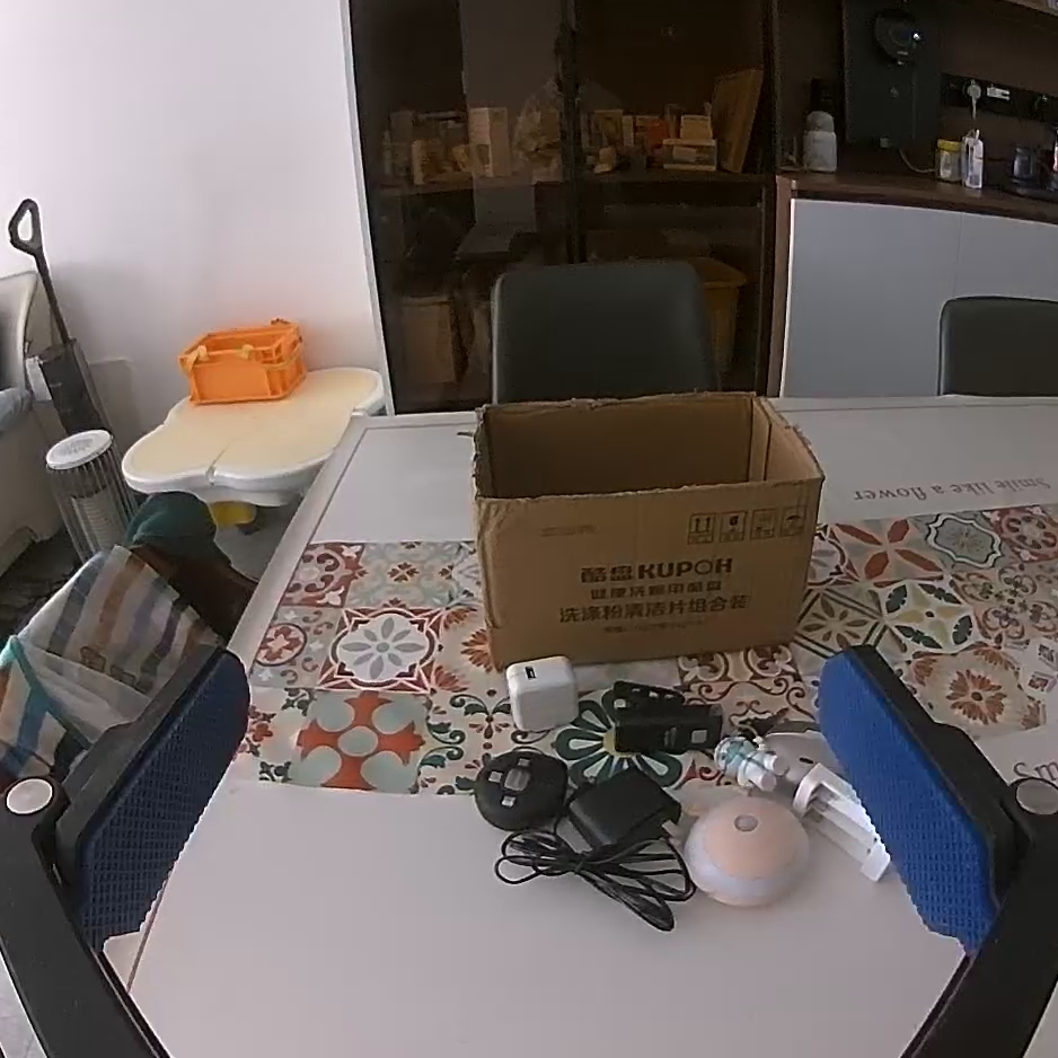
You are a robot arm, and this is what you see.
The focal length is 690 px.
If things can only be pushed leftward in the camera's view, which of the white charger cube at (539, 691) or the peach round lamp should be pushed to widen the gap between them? the white charger cube
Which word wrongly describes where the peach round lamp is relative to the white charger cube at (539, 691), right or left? left
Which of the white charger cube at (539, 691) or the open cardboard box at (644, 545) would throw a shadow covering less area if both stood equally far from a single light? the white charger cube
